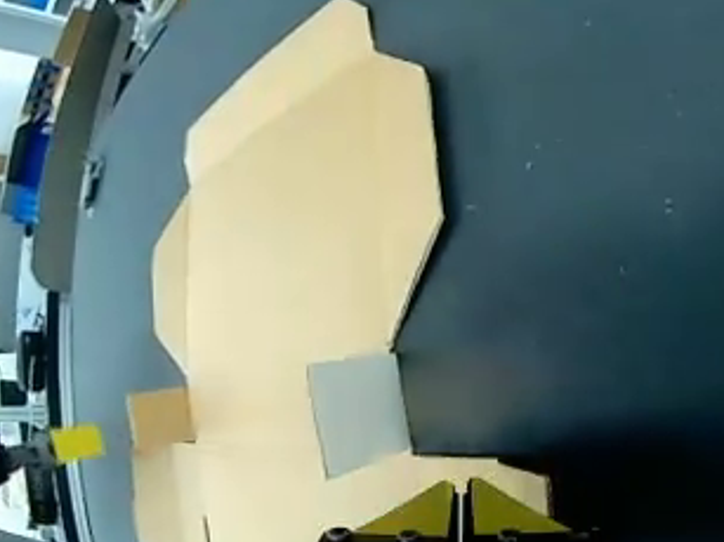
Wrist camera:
(1) Estimate the camera's range to point <166, 258>. [centimetres]
Solution: 36 cm
(2) For this image, determine the depth of point <369, 387>. [centimetres]
Solution: 17 cm
(3) How far are point <560, 36> and point <680, 130> from each other in centimetres?
Solution: 6 cm
(4) How far away from the viewer does point <680, 130> sit in centimetres?
Solution: 11 cm
(5) Estimate how far from the lens point <560, 36> is. [centimetres]
Solution: 15 cm
(6) Let me know the depth of point <668, 521>. [centimetres]
Solution: 10 cm
(7) I need the actual distance from point <166, 258> to point <319, 60>, not the on-screen one. [centimetres]
Solution: 19 cm
(8) Give the depth of point <319, 60> relative to the camera. [centimetres]
Solution: 25 cm
